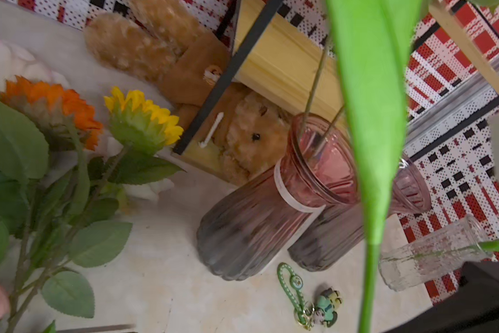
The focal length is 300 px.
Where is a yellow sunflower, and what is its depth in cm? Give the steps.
Location: (144, 127)
Edges: (123, 144), (152, 101)
Apparent size = √((152 - 123)² + (144 - 101)²) = 52 px
Actual size ≈ 5.7 cm
Distance from the camera = focal length · actual size / apparent size = 300 · 5.7 / 52 = 32.9 cm
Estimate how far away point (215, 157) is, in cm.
47.2
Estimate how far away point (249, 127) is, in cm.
42.2
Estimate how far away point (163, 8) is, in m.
0.398
